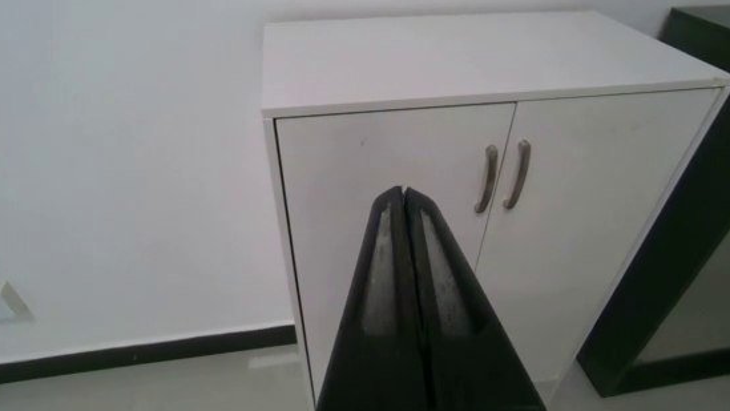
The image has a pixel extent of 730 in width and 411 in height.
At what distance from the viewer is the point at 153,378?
42.68 inches

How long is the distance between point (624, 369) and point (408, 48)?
2.929 feet

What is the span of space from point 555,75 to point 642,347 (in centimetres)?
72.5

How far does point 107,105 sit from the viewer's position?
2.355 feet

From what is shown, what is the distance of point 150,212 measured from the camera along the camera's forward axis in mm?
852

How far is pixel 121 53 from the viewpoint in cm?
67.7

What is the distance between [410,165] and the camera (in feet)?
1.652

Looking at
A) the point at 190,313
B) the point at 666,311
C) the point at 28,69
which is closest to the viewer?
the point at 28,69

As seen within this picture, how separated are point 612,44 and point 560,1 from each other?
182 mm

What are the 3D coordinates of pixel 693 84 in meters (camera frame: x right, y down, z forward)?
(0.393, -0.145, 0.519)

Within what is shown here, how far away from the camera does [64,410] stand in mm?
1028

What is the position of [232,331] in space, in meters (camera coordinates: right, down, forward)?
(-0.341, 0.325, 1.105)

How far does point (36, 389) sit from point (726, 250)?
1530 mm

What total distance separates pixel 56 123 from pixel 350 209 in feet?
1.792

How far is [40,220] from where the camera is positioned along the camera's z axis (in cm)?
82.2

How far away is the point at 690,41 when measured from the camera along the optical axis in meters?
0.751

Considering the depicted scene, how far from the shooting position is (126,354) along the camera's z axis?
1.074 meters

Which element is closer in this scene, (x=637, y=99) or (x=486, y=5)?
(x=637, y=99)

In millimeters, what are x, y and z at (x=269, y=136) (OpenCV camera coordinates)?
(-96, -68, 437)

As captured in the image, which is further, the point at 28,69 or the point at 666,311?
the point at 666,311

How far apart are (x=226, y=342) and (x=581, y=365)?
0.933 metres

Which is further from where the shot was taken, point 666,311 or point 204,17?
point 666,311

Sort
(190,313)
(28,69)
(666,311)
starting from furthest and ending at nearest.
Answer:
(190,313) > (666,311) > (28,69)
